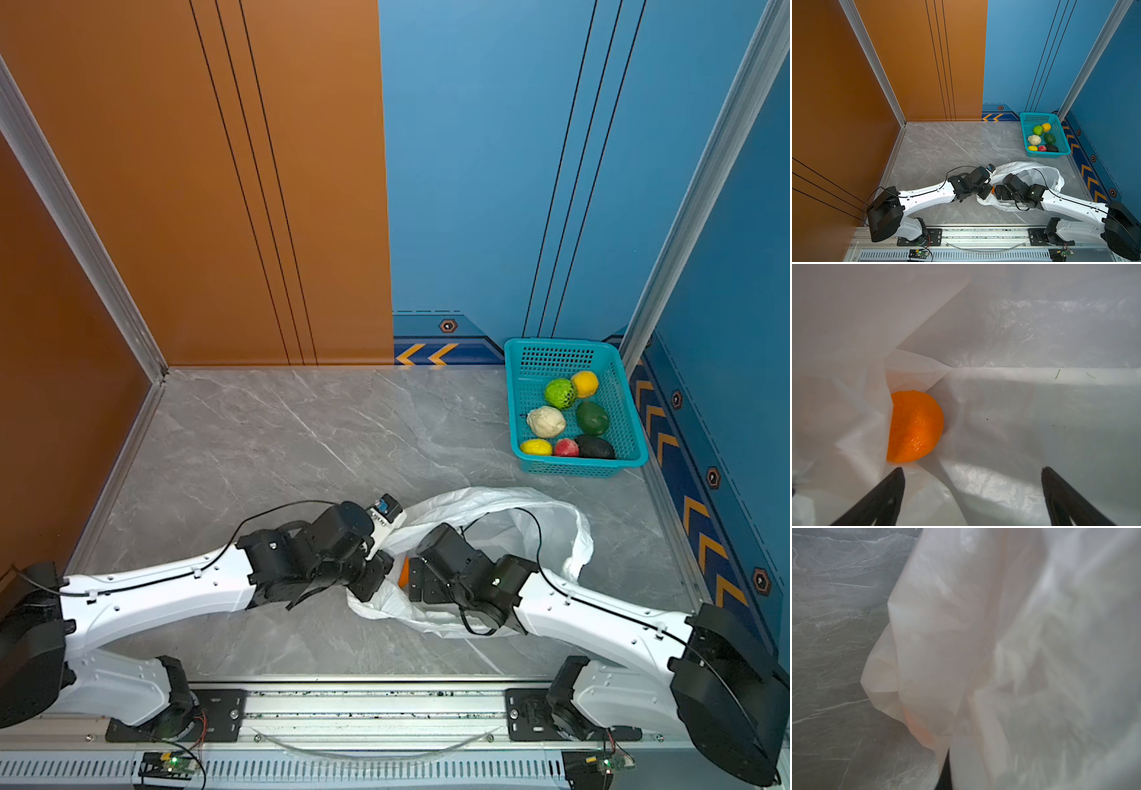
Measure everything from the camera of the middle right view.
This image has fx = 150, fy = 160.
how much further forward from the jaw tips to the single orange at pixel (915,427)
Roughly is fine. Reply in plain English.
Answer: Roughly 48 millimetres ahead of the tips.
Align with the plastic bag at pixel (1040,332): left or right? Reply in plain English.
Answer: Hmm, right.
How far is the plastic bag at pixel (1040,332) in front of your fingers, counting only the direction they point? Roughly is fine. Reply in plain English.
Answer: The plastic bag at pixel (1040,332): 86 millimetres.
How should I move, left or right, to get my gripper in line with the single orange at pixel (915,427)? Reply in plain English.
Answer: The single orange at pixel (915,427)? left.
